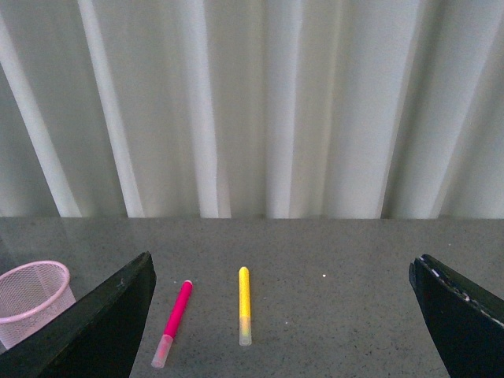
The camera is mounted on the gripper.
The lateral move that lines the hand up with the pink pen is 11 centimetres left.
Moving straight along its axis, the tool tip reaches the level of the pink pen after 19 centimetres.
